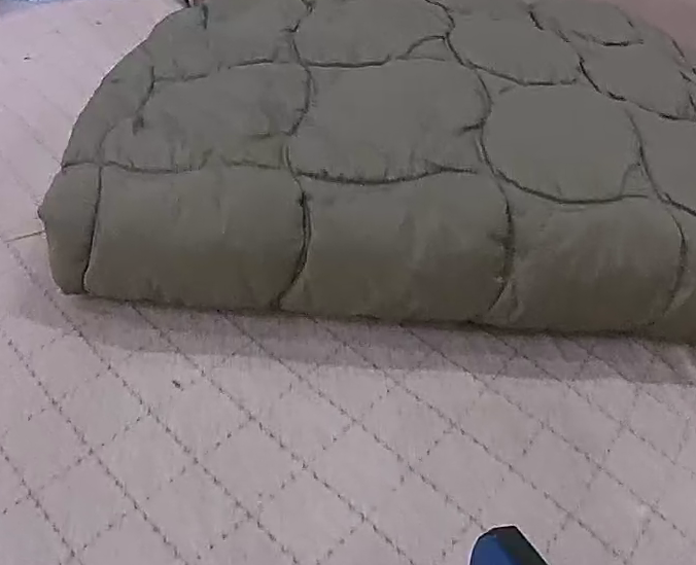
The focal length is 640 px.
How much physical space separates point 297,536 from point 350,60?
0.848ft

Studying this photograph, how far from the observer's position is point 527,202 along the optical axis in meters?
0.299

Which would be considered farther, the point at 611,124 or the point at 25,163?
the point at 25,163

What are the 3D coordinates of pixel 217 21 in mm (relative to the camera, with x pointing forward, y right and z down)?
(408, -82, -183)

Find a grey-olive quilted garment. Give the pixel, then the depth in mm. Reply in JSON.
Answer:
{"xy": [456, 165], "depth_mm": 302}

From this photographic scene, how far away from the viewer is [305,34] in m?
0.373

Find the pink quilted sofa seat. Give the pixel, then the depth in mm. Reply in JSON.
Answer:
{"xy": [106, 484], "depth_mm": 249}

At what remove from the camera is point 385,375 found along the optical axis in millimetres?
314

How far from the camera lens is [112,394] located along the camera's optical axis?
0.930ft

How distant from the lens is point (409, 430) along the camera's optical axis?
0.290 metres

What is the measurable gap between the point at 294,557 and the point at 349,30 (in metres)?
0.299

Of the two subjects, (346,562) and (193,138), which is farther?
(193,138)

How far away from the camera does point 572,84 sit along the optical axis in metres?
0.366

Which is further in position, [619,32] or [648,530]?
[619,32]

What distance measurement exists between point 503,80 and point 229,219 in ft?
0.611

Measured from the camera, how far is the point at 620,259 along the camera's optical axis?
0.300m

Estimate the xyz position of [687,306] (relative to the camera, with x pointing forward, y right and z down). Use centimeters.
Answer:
(31.3, 18.8, 0.8)

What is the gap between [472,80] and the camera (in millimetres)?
346
